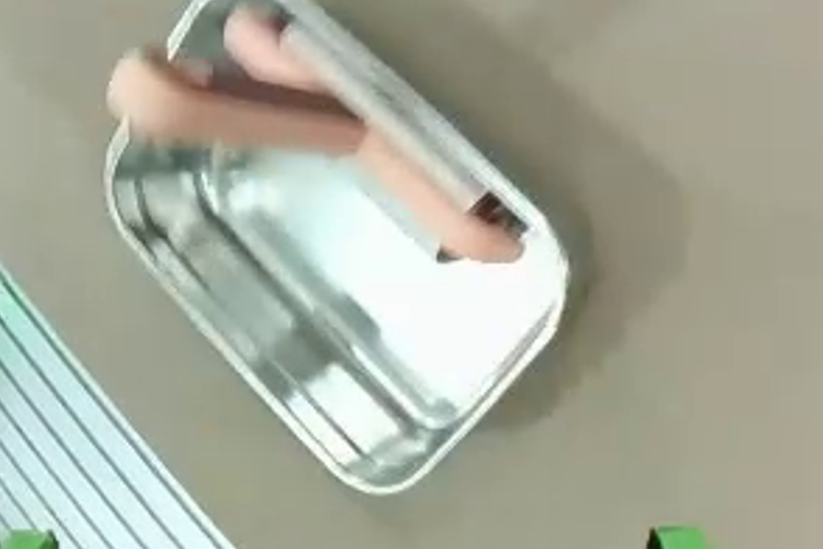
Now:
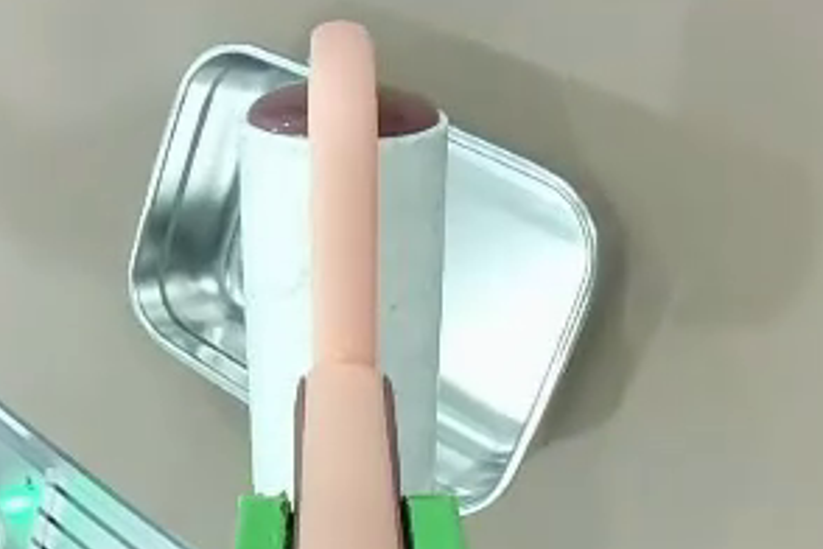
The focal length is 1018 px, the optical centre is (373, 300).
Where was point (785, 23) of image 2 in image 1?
[816, 126]
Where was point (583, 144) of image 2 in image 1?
[583, 168]
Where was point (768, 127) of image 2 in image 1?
[765, 218]
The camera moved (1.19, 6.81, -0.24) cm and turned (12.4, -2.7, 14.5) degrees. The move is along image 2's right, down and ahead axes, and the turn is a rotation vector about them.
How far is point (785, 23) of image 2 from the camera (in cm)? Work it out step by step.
In image 1: (816, 126)
Lens distortion: too large to triangulate
Depth by eye ≈ 32.4 cm
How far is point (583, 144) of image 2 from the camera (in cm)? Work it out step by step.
In image 1: (583, 168)
Lens distortion: small
Without the rotation = (583, 168) rotated by (-12.4, 2.7, -14.5) degrees = (619, 332)
Disparity in y = 332 − 144 = 188 px
Pixels from centre = 332 − 300 = 32 px
Depth = (focal length × move down − pixels from centre × move ahead) / disparity = (1018 × 6.81 − 32 × (-0.24)) / 188 = (6932.58 − (-7.68)) / 188 = 6940.26 / 188 = 36.9 cm
